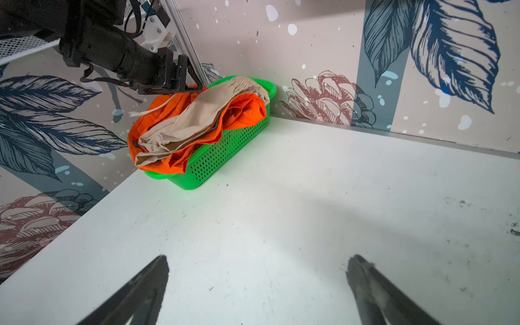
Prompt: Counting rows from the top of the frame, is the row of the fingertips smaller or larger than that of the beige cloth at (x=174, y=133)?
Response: larger

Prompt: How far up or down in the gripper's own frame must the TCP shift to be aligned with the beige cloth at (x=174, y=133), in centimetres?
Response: down: 4.8 centimetres

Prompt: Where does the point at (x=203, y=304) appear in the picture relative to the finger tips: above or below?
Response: below

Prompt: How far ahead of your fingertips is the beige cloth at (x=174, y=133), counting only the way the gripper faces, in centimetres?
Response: 33.1 centimetres

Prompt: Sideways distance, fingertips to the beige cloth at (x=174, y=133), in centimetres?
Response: left: 18.6 centimetres

